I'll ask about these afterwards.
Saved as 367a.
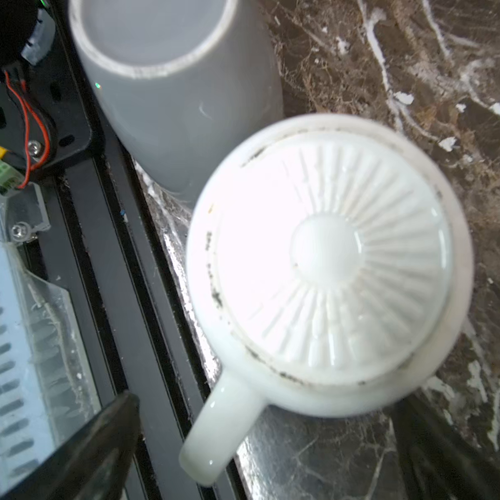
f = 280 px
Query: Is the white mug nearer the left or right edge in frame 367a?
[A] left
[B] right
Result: [B]
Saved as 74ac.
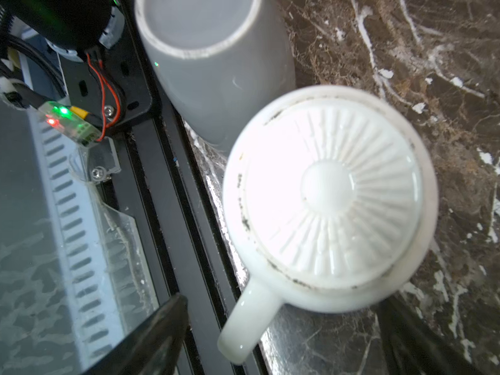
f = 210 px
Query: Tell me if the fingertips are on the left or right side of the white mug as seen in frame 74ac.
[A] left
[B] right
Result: [A]
